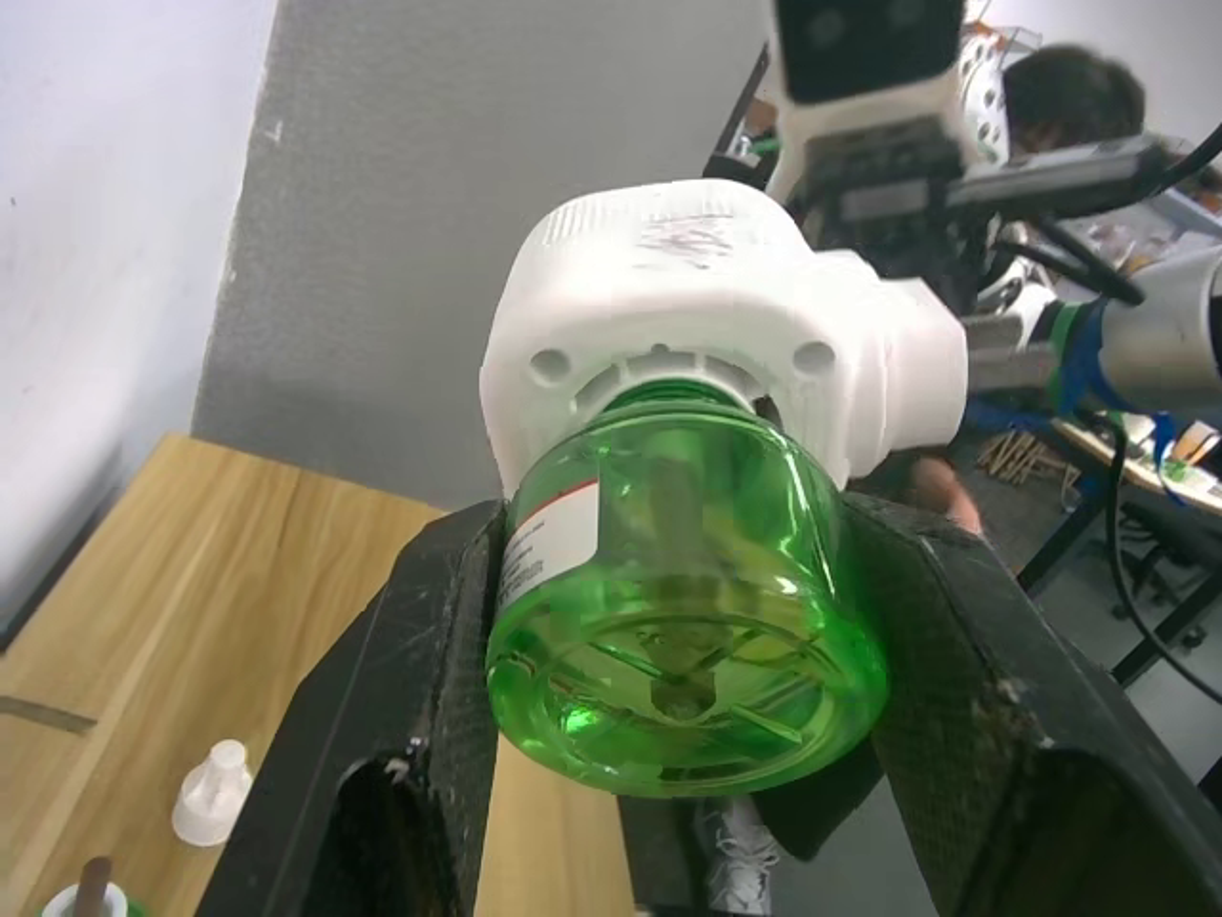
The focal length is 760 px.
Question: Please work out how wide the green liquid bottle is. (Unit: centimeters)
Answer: Approximately 3.8 centimetres

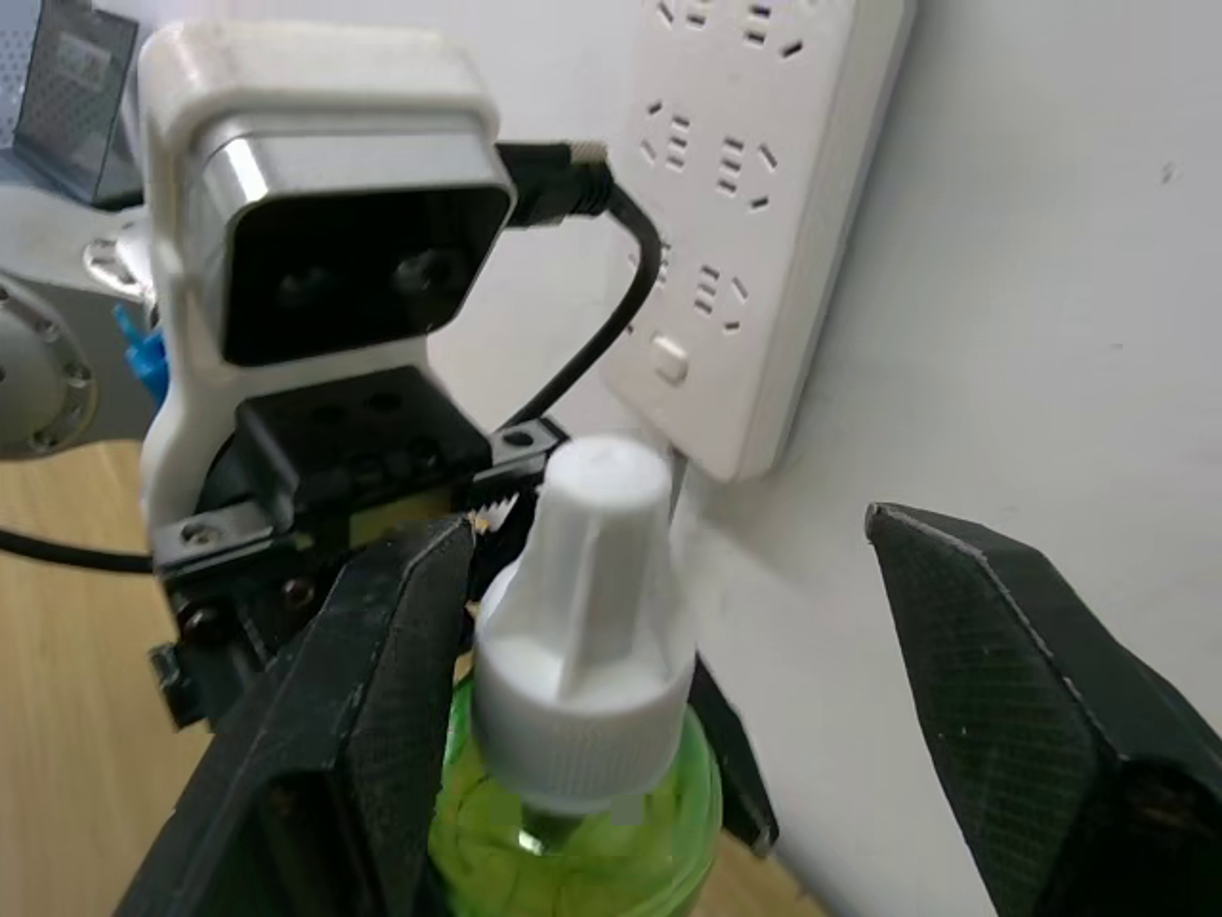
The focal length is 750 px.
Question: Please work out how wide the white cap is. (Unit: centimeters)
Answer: Approximately 2.8 centimetres

